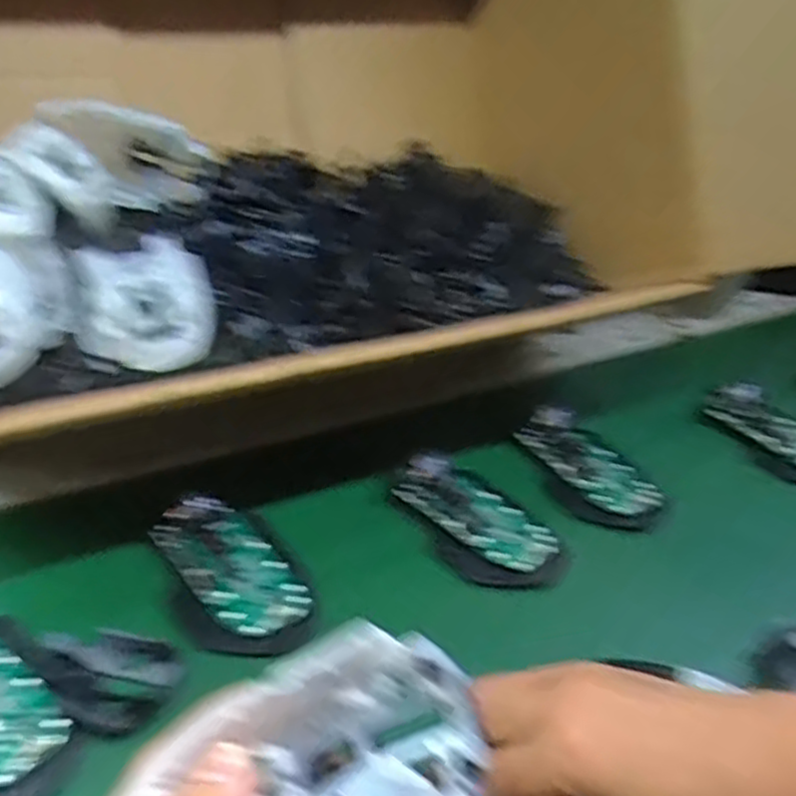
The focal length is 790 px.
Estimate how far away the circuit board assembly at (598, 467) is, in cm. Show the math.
Edges: (524, 422), (648, 529)
Physical size ≈ 11.1 cm
Size in the image = √((648 − 524)² + (529 − 422)²) = 164 px
Depth = focal length × physical size ÷ size in the image = 790 × 11.1 ÷ 164 = 53.5 cm
